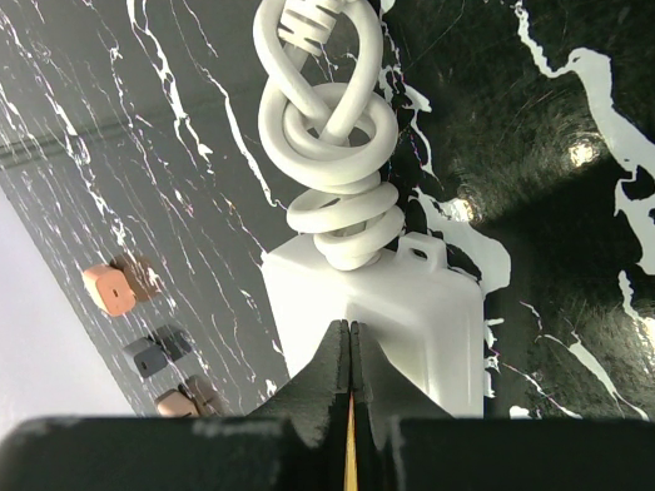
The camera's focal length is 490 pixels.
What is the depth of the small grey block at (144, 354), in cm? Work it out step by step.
Actual size ~ 3.8 cm
Opposite edges: (137, 340), (154, 373)
Size in pixels = sqrt((154 - 137)**2 + (373 - 340)**2) = 37 px
Depth = focal length * actual size / size in pixels = 490 * 3.8 / 37 = 50.3 cm
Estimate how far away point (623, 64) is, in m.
0.096
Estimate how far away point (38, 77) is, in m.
0.377
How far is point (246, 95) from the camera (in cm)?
19.2
